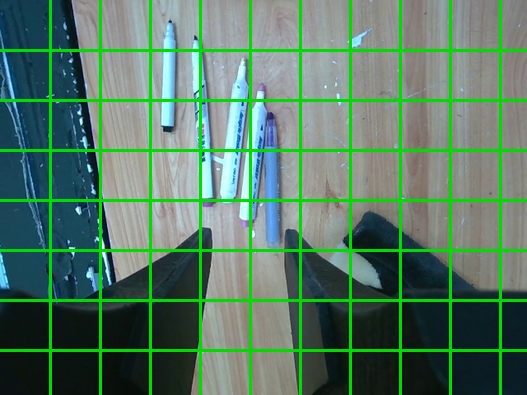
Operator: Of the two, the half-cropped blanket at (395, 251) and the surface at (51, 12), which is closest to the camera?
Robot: half-cropped blanket at (395, 251)
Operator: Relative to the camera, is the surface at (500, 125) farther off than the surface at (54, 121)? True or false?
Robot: false
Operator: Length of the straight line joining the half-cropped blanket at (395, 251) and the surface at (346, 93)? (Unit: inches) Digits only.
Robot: 4.7
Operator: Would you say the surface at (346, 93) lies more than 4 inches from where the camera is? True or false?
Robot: true
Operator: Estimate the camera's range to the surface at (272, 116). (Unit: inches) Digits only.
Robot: 9.6
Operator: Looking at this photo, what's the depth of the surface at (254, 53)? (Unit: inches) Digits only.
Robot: 9.5
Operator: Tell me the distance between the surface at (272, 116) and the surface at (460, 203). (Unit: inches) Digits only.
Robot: 6.0
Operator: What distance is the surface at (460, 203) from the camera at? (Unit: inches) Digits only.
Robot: 9.2
